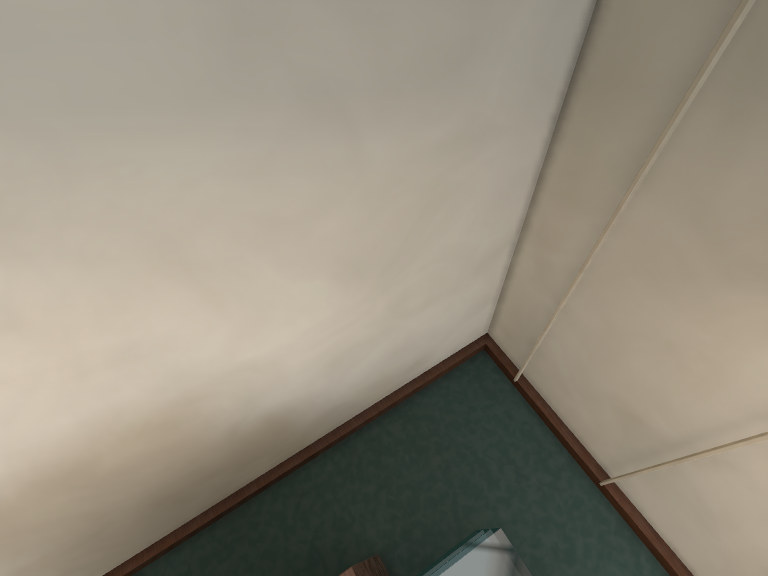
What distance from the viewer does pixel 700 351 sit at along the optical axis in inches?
42.09

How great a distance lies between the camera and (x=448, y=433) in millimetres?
2073

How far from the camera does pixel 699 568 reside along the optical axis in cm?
157.3

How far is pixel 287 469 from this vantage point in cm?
196.7

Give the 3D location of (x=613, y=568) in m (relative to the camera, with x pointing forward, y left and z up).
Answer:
(1.729, -0.993, -1.214)

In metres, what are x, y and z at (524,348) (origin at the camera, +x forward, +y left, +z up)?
(1.961, -0.689, -0.297)

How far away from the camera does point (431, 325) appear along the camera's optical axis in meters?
1.726

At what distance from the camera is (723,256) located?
0.891m

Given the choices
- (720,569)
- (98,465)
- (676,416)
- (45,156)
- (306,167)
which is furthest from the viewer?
(720,569)

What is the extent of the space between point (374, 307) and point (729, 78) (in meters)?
0.999

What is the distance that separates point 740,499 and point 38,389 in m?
1.871

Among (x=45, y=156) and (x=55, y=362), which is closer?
(x=45, y=156)

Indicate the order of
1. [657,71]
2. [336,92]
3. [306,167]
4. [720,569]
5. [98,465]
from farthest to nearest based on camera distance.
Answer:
[720,569], [98,465], [657,71], [306,167], [336,92]

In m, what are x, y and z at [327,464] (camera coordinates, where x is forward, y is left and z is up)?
(2.040, 0.288, -0.901)

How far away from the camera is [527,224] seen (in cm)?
145.5

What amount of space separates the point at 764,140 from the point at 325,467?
2020mm

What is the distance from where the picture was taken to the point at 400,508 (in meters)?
1.911

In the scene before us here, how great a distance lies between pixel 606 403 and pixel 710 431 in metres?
0.409

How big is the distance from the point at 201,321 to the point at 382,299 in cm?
57.5

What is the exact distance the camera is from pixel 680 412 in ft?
4.086

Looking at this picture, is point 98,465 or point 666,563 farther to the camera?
point 666,563

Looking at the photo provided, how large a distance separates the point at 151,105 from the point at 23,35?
0.139 metres

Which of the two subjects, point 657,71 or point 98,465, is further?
point 98,465
